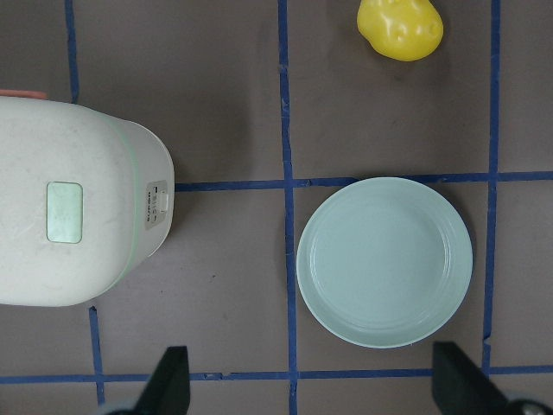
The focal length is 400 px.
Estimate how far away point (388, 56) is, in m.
0.439
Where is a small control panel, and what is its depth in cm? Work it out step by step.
Position in the image: (155, 204)
Endpoints: (156, 181), (156, 225)
Span in pixels = 225 − 181 = 44 px
Real span ≈ 4.3 cm
Distance = focal length × real span ÷ span in pixels = 400 × 4.3 ÷ 44 = 39.1 cm
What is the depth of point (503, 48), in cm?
45.2
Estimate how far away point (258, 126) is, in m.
0.468
